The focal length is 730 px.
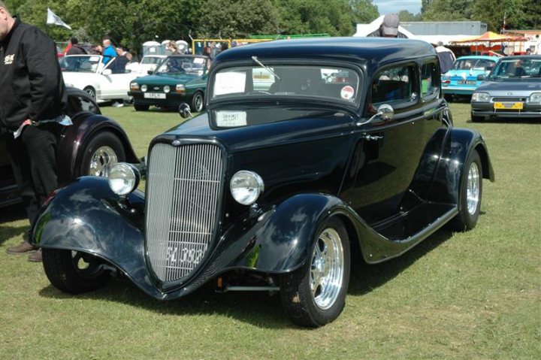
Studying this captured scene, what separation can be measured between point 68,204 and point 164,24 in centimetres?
6754

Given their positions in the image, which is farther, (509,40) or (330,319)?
(509,40)

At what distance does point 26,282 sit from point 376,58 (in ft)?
10.9

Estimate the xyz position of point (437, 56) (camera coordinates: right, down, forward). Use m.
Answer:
(1.71, -1.26, 7.49)

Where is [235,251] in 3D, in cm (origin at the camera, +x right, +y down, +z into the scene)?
(-22, 45, 461)

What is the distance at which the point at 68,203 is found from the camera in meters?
5.29

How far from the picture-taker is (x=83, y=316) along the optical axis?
493cm

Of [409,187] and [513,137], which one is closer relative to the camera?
[409,187]

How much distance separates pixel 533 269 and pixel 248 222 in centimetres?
262

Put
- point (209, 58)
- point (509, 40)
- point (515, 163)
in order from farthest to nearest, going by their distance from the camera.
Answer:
point (509, 40) > point (209, 58) > point (515, 163)

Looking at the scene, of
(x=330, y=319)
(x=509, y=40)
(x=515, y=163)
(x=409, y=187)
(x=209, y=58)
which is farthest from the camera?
(x=509, y=40)

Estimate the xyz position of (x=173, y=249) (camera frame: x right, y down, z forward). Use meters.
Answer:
(-0.65, 0.46, 4.85)

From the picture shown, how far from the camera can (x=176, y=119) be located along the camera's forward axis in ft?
61.2

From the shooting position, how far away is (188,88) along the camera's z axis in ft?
66.1

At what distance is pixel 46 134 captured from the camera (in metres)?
6.27

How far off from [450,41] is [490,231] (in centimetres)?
4397

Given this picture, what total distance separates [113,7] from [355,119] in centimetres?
6648

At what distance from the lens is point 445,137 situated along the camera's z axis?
7.10 metres

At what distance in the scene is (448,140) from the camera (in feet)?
23.5

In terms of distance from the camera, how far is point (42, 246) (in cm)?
512

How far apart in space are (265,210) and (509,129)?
1213cm

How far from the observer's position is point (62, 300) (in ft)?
17.3

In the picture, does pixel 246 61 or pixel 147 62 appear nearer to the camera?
pixel 246 61
